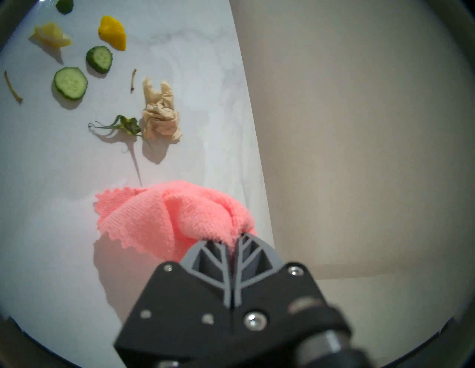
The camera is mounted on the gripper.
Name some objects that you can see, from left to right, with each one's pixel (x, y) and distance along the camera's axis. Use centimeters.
cucumber slice: [71, 82], 11.0 cm
cucumber slice: [99, 58], 13.0 cm
yellow pepper piece: [110, 30], 13.9 cm
green leaf: [130, 126], 16.5 cm
crumpled beige paper: [160, 116], 18.1 cm

